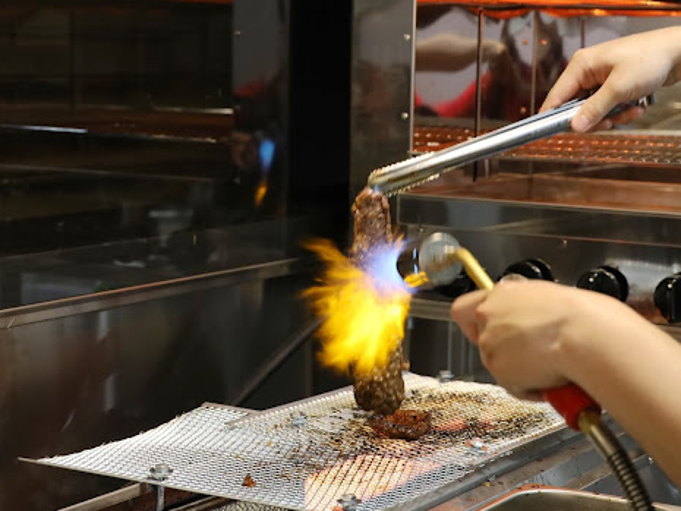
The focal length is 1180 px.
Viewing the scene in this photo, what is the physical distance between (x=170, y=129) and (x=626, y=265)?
112 cm

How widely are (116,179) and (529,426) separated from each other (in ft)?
3.71

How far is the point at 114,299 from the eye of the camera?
259 centimetres

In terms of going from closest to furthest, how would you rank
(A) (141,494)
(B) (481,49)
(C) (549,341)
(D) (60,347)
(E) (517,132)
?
(C) (549,341), (E) (517,132), (A) (141,494), (D) (60,347), (B) (481,49)

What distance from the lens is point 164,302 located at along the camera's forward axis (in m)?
2.78

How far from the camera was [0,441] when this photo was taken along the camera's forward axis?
2349 mm

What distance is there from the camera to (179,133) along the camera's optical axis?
287cm

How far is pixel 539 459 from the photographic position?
1.99 m

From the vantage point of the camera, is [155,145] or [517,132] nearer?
[517,132]

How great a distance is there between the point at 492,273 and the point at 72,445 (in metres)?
1.08

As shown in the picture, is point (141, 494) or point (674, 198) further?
point (674, 198)

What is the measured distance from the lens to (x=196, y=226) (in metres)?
2.93

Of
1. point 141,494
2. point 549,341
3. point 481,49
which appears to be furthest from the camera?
point 481,49

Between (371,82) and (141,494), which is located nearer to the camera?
(141,494)

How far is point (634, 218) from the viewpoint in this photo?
2616 millimetres

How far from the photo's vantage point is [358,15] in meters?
3.03

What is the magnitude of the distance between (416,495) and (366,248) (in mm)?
533

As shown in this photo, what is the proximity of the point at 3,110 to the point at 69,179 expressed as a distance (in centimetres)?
23

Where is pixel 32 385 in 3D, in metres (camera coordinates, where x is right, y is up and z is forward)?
(-0.63, -0.27, 2.41)

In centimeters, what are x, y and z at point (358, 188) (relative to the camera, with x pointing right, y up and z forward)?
(5, 18, 307)

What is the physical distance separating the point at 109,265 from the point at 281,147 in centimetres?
78

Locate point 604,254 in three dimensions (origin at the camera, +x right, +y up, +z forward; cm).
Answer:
(61, 0, 273)

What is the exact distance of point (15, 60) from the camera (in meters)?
2.37
